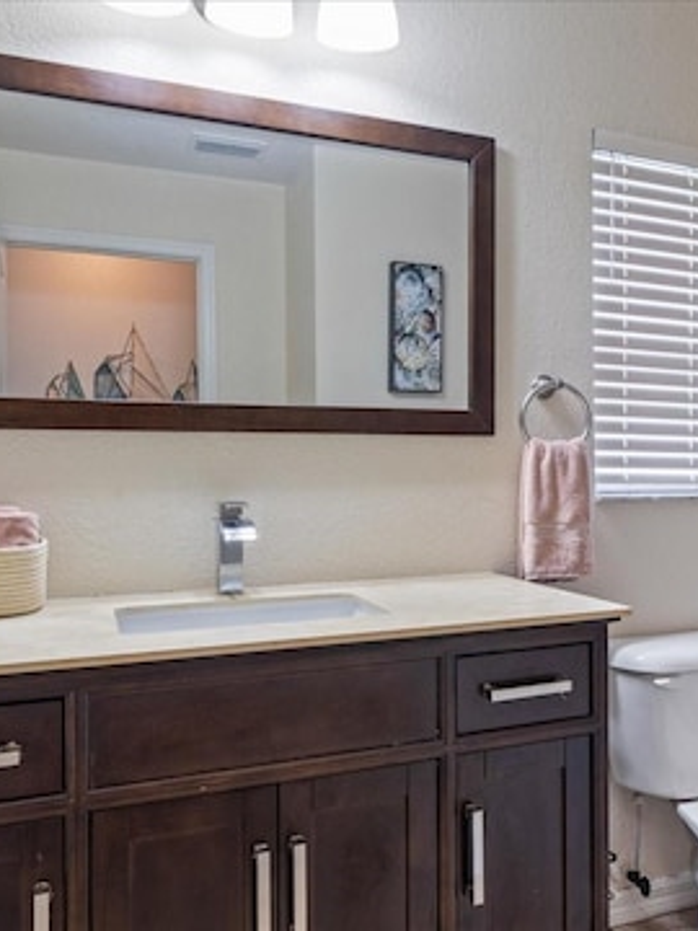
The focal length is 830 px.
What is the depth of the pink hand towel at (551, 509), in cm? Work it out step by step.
Edge pixels: (555, 439), (555, 581)
True span ≈ 34.0 cm
Span in pixels = 581 − 439 = 142 px
Depth = focal length × true span ÷ span in pixels = 830 × 34.0 ÷ 142 = 198.7 cm
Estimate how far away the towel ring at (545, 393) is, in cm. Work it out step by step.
Edge pixels: (517, 413), (593, 413)
True span ≈ 18.9 cm
Span in pixels = 593 − 517 = 76 px
Depth = focal length × true span ÷ span in pixels = 830 × 18.9 ÷ 76 = 206.4 cm
